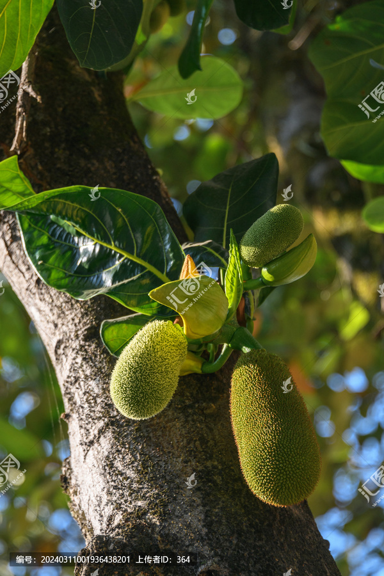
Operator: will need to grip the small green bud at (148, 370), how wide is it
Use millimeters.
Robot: approximately 54 millimeters
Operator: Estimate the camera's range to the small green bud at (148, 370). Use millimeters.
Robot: approximately 601 millimeters
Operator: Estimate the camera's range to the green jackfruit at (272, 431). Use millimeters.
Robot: approximately 593 millimeters
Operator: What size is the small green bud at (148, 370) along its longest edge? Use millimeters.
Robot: approximately 88 millimeters
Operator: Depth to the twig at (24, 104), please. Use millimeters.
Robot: approximately 805 millimeters
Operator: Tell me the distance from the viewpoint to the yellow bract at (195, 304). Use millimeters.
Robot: approximately 627 millimeters
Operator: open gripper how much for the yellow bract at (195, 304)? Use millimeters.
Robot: approximately 54 millimeters
